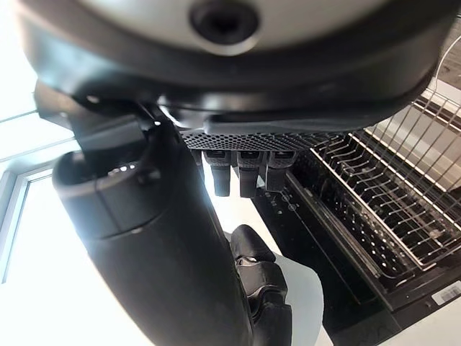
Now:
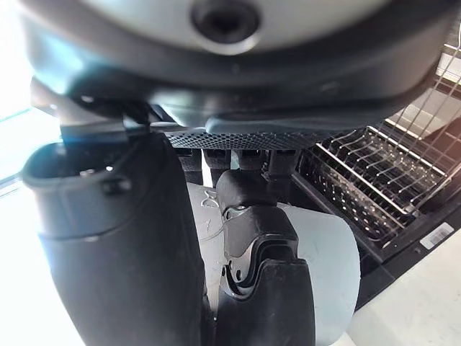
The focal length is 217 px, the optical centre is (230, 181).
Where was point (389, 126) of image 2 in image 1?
[417, 175]
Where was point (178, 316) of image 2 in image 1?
on the gripper
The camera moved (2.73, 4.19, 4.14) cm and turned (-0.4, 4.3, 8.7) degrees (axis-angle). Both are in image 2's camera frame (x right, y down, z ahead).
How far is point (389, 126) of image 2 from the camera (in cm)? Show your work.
Same point in image 1: (417, 175)
Lens distortion: small
Without the rotation = (417, 175) rotated by (0.4, -4.3, -8.7) degrees = (388, 148)
Parallax in y = 148 − 126 = 22 px
Pixels from centre = 148 − 181 = -33 px
Depth = (focal length × move down − pixels from centre × move ahead) ÷ parallax = (217 × 4.19 − (-33) × 4.14) ÷ 22 = (909.23 − (-136.62)) ÷ 22 = 1045.85 ÷ 22 = 47.5 cm
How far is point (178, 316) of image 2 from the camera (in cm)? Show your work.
Same point in image 1: it moves with the camera, so can't triangulate
Depth by eye ≈ 6.4 cm
